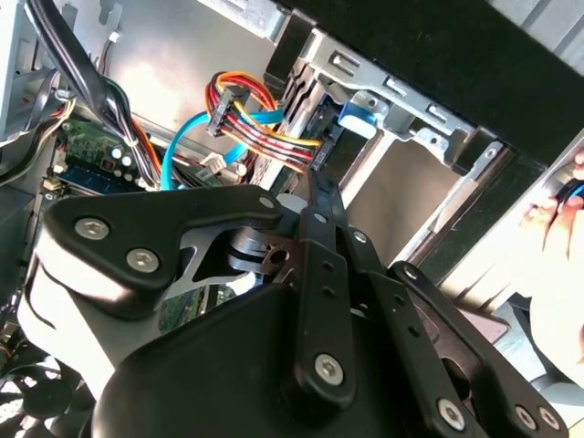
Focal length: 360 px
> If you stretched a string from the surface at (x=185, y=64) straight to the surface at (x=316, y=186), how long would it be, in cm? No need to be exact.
It's about 21 cm.
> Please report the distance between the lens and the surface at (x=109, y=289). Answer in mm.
I'd estimate 67 mm.
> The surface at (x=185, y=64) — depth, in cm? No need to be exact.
Approximately 29 cm.
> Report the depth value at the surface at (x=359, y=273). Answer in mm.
About 106 mm from the camera.
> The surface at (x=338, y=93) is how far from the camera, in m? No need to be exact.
Estimated at 0.16 m.
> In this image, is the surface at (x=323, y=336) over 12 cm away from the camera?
Nope
